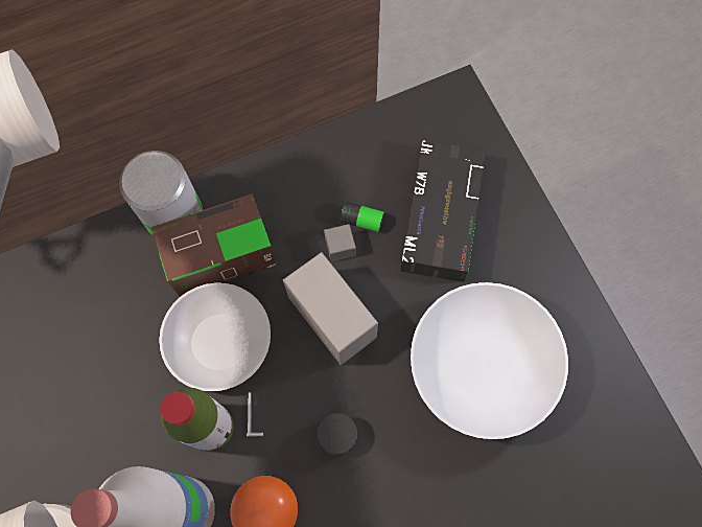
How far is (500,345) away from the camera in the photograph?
0.918 m

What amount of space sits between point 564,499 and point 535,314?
21.2 centimetres

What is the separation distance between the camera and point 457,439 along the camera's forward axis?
88.8 cm

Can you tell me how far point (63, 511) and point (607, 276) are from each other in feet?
3.896

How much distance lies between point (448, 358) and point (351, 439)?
15.2 centimetres

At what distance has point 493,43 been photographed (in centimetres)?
180.6

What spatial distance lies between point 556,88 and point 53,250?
122.7cm

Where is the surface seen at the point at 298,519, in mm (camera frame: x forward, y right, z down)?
(864, -59, 286)

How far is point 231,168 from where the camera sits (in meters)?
0.998

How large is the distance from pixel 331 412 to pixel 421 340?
0.135m

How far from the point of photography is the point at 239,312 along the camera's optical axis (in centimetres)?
93.0

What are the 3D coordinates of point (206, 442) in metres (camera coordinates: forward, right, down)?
(0.815, -0.152, 0.188)

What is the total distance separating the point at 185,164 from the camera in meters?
1.579

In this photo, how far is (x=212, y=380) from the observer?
2.952 ft

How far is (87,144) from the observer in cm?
137.3

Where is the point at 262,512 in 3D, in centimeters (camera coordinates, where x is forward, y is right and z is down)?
(80.3, -9.1, 25.9)

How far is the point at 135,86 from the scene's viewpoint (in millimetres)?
1281

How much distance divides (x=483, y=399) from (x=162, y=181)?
0.446 metres
